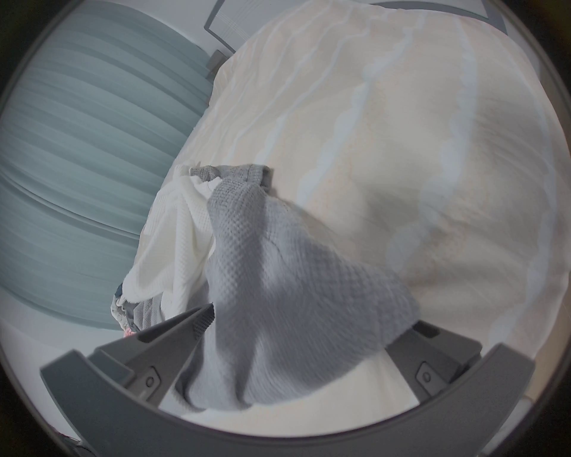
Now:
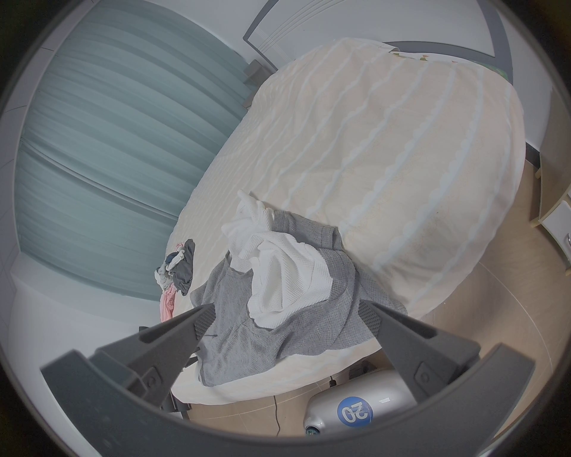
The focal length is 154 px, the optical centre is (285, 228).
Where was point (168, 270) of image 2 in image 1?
[120, 306]
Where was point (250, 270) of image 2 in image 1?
hidden
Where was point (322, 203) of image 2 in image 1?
[341, 154]
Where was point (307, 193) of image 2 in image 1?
[294, 146]
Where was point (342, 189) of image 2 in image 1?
[388, 114]
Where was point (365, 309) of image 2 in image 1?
on the gripper
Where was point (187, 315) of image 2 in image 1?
on the gripper
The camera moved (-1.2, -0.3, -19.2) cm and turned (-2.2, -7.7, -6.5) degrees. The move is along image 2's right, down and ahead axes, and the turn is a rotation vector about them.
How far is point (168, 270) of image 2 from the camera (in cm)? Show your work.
Match in image 1: (120, 306)
Lens distortion: too large to triangulate
Estimated depth ≈ 64.8 cm
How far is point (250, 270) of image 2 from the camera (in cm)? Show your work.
Match in image 1: hidden, so can't triangulate
Estimated depth ≈ 34.0 cm
